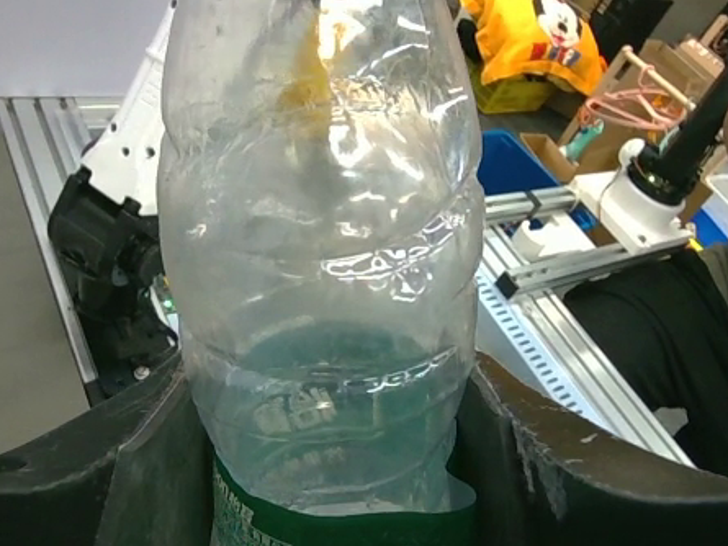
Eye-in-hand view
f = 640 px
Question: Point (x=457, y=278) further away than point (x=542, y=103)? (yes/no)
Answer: No

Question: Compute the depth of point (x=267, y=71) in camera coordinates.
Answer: 95 millimeters

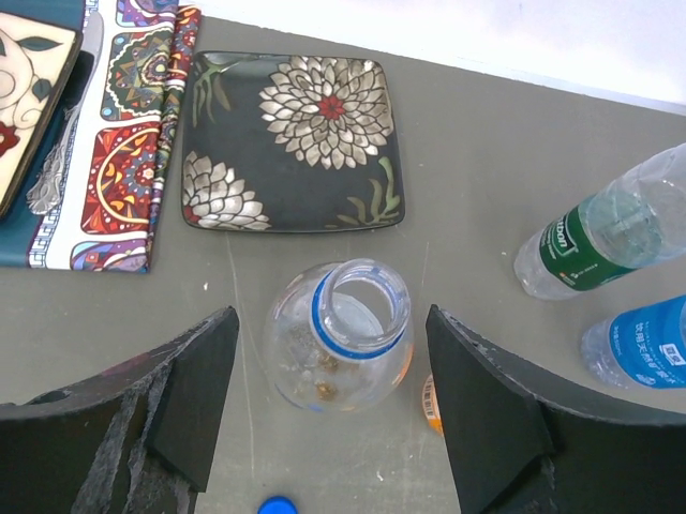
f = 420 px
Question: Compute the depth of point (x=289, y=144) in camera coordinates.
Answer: 401 millimeters

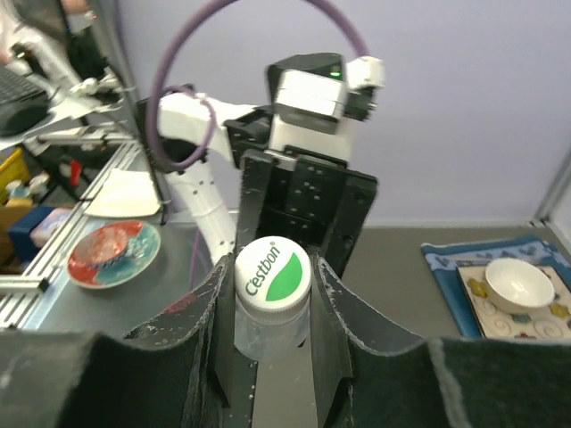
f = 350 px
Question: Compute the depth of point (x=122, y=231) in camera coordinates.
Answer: 851 millimeters

